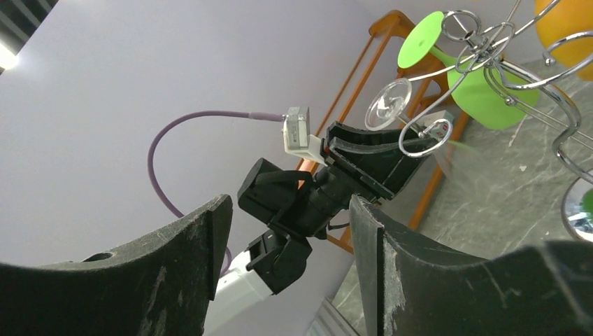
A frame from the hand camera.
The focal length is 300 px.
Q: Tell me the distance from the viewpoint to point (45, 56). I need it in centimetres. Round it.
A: 60 cm.
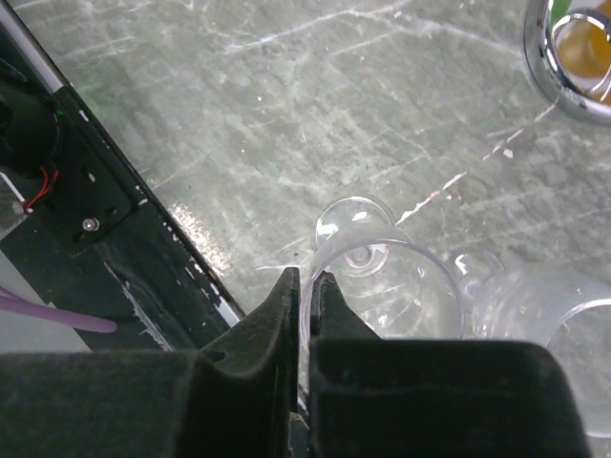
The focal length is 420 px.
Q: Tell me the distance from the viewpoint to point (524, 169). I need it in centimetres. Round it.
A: 33 cm.
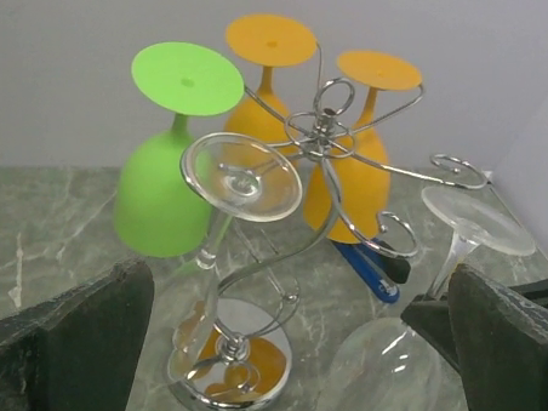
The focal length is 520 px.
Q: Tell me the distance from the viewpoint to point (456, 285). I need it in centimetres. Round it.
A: 14 cm.
